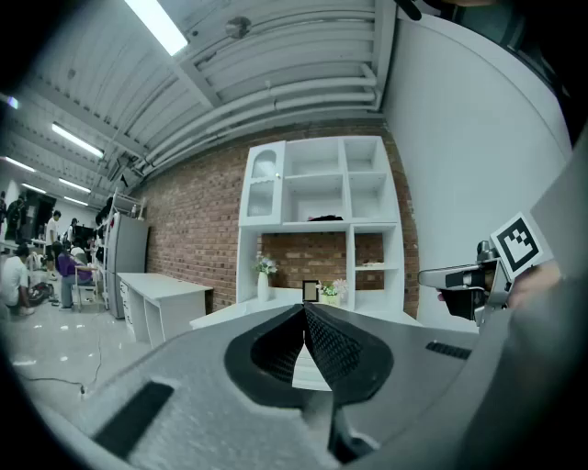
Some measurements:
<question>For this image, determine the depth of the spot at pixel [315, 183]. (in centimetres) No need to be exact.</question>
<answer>91 centimetres or so.</answer>
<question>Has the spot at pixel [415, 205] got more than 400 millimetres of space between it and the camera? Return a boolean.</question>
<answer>True</answer>
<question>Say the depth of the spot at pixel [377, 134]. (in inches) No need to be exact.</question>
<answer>I'd estimate 44 inches.</answer>
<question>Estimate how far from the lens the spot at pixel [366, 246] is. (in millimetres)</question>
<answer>It's 969 millimetres away.</answer>
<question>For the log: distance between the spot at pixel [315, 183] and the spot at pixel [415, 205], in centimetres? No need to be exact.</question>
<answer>It comes to 85 centimetres.</answer>
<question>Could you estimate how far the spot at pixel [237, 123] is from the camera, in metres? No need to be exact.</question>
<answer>Close to 1.29 metres.</answer>
